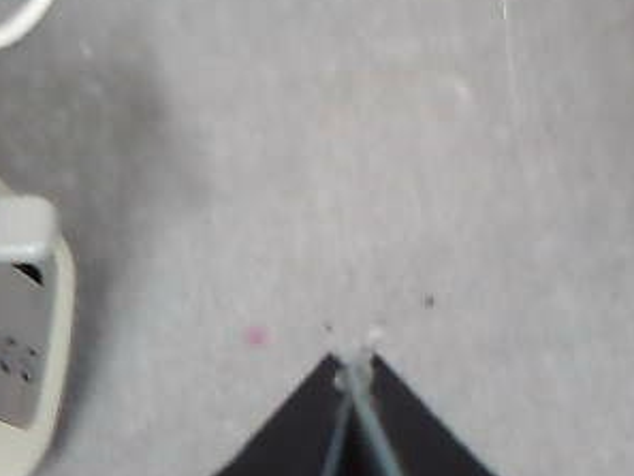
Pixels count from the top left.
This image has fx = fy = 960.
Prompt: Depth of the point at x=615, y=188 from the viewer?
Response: 492 millimetres

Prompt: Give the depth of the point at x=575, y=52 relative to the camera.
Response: 520 millimetres

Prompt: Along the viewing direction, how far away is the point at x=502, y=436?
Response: 459 millimetres

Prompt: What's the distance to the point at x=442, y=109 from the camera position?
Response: 520 millimetres

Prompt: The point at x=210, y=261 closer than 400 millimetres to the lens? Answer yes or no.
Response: no

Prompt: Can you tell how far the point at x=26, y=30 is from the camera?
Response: 571 millimetres

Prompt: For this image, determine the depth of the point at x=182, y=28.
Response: 559 millimetres

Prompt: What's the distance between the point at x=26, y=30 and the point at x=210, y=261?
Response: 186 millimetres

